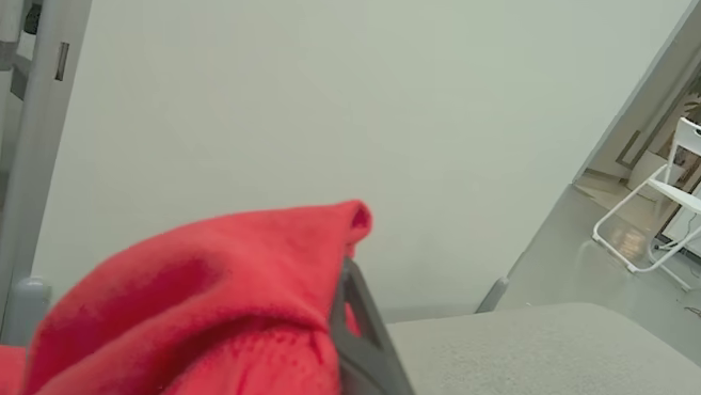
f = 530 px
> Which is farther out, the spot at pixel x=577, y=135 or the white folding chair seen at x=683, y=194?
Probably the white folding chair seen at x=683, y=194.
> Tell me how far it is between the white folding chair seen at x=683, y=194 and the spot at pixel x=90, y=156. [centimeters]
My estimate is 291.4cm.
> I'd like to know the distance between the spot at pixel x=547, y=159 and the spot at pixel x=122, y=216. [centimeters]
The distance is about 77.7cm.
> Give the depth of the spot at pixel x=122, y=216 relative to the camera. [centimeters]
Roughly 56.5cm from the viewpoint.
> I'm trying to tell which is farther from the camera, the spot at pixel x=90, y=156 or the spot at pixel x=652, y=52.
The spot at pixel x=652, y=52 sits farther back.
> camera to the spot at pixel x=687, y=230 distance pls
[centimeters]
Around 316.3cm.
